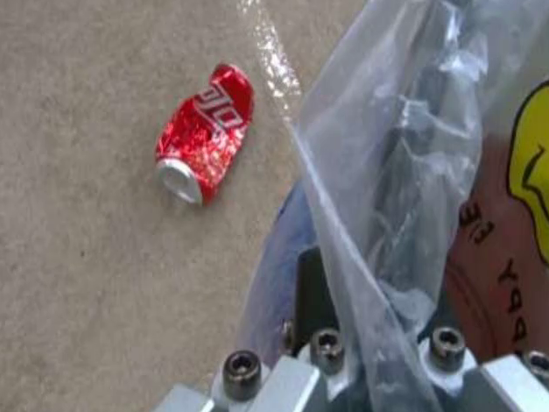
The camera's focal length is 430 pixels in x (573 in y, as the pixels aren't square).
**Question:** How far is the spot at (58, 360) from me, looking through this camera?
**Answer:** 40.8 cm

**Question:** Distance from the spot at (511, 183) to the spot at (106, 220)?
**Answer:** 39.5 cm

**Question:** Give the depth of the spot at (108, 8) relative to the camera.
**Answer:** 56.0 cm

**Question:** How far does the camera sit from the spot at (511, 183)?
**Answer:** 18.6 cm

**Question:** Answer this for the image: the spot at (12, 213) closer to the camera than the spot at (129, 71)?
**Answer:** Yes

**Question:** the depth at the spot at (106, 220)?
**Answer:** 46.3 cm

**Question:** From the camera, how far is the spot at (221, 195)?
**Answer:** 49.9 cm

